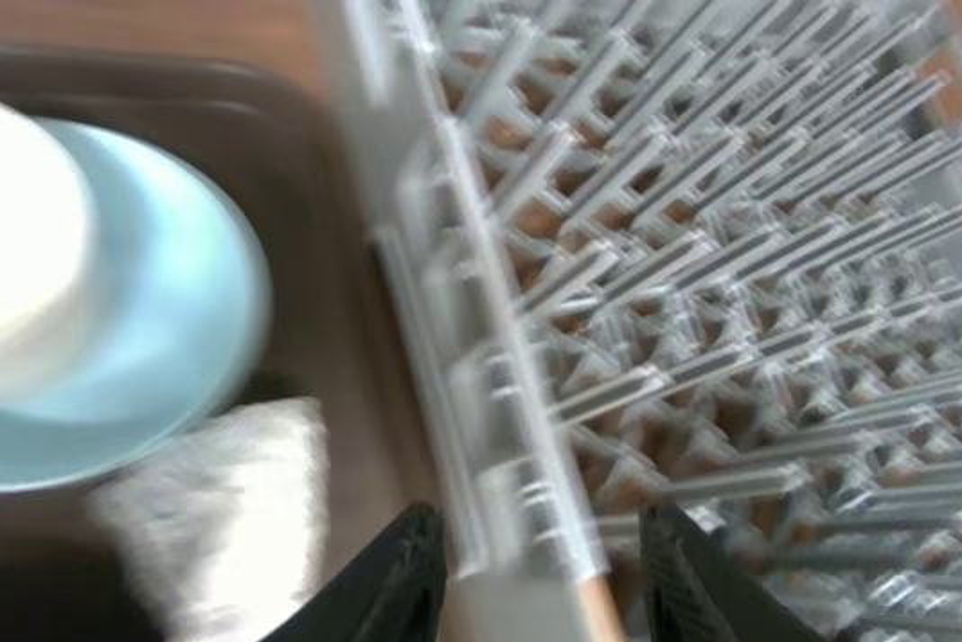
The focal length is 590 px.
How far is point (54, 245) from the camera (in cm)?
14.1
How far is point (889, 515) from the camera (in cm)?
35.4
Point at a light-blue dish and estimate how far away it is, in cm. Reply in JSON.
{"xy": [169, 356], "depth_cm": 21.1}
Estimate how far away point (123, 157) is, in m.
0.190
